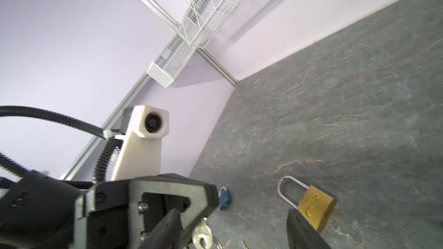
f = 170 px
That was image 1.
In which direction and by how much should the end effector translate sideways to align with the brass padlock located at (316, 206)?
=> right by 5.5in
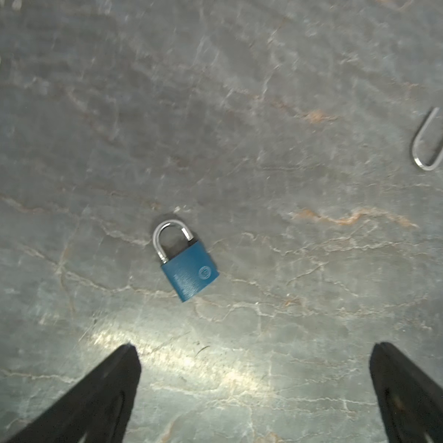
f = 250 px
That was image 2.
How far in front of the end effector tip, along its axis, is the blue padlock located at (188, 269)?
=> 4.2in
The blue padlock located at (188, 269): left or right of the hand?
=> left
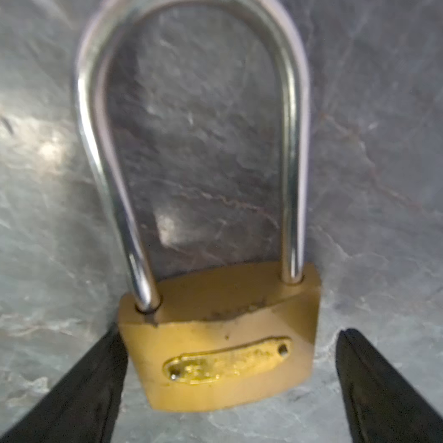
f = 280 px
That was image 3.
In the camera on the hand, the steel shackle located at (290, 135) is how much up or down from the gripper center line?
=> up by 2.7in
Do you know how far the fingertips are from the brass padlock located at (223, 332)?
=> 0.9in
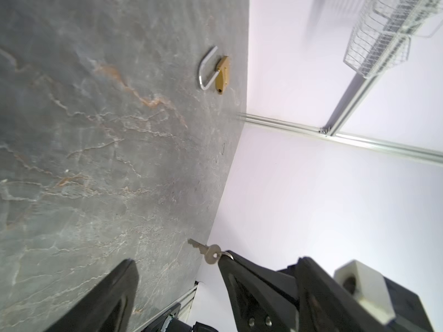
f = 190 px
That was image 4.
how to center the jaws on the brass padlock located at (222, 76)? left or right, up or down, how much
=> right by 1.0in, up by 2.6in
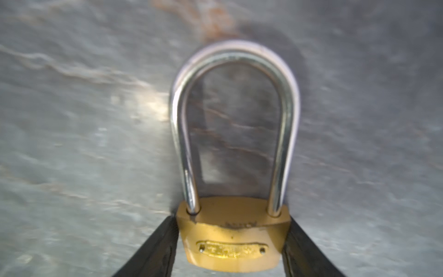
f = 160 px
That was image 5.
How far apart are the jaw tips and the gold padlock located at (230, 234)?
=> 0.8in
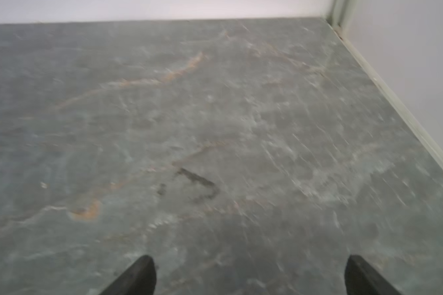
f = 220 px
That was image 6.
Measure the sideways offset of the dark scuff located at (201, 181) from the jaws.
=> left by 1.5in
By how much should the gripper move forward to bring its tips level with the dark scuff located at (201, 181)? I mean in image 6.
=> 3.7in
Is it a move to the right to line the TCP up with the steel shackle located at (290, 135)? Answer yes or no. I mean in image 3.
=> yes
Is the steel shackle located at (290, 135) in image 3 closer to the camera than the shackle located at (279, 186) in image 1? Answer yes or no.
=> yes
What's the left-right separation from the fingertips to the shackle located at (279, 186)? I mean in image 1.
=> right by 4.1in
